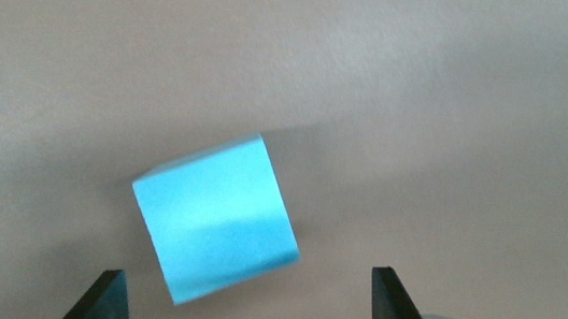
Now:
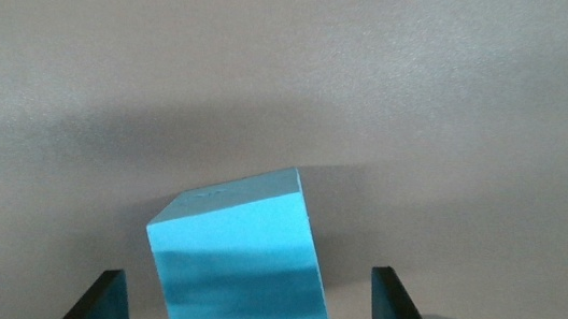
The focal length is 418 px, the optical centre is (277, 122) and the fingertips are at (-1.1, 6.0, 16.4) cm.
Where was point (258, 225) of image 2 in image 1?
[231, 174]
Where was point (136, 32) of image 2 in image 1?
[101, 25]
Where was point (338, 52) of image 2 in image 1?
[284, 28]
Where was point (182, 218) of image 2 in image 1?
[163, 173]
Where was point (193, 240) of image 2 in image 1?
[174, 192]
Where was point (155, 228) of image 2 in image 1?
[140, 185]
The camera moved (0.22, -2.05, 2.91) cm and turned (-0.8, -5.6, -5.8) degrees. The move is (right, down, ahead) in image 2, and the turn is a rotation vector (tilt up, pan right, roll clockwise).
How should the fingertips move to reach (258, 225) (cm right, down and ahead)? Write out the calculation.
Match in image 1: (231, 174)
Lens distortion: small
With the camera's turn undone = (231, 174) rotated by (0.8, 5.6, 5.8) degrees = (267, 165)
Disparity in y = 165 - 225 = -60 px
Pixels from centre = 165 - 122 = 43 px
Depth = (focal length * move down - pixels from centre * move ahead) / disparity = (418 * (-2.05) - 43 * 2.91) / (-60) = (-856.9 - 125.13) / (-60) = -982.03 / (-60) = 16.4 cm
Right of the camera = (x - centre x) * depth / focal length = (258 - 277) * 16.4 / 418 = -0.7 cm
Down from the camera = (y - centre y) * depth / focal length = (225 - 122) * 16.4 / 418 = 4.0 cm
Offset = (right, down, depth) - fingertips = (-0.7, 4.0, 16.4) - (-1.1, 6.0, 16.4) = (0.4, -2.0, 0.0) cm
Between the fingers? no
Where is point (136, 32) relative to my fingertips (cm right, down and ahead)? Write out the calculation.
Match in image 1: (101, 25)
Lens distortion: small
With the camera's turn undone = (101, 25) rotated by (0.8, 5.6, 5.8) degrees = (157, 7)
Disparity in y = 7 - 32 = -25 px
Pixels from centre = 7 - 122 = -115 px
Depth = (focal length * move down - pixels from centre * move ahead) / disparity = (418 * (-2.05) - (-115) * 2.91) / (-25) = (-856.9 - (-334.65)) / (-25) = -522.25 / (-25) = 20.9 cm
Right of the camera = (x - centre x) * depth / focal length = (136 - 277) * 20.9 / 418 = -7.0 cm
Down from the camera = (y - centre y) * depth / focal length = (32 - 122) * 20.9 / 418 = -4.5 cm
Offset = (right, down, depth) - fingertips = (-7.0, -4.5, 20.9) - (-1.1, 6.0, 16.4) = (-5.9, -10.5, 4.5) cm
Between the fingers? no
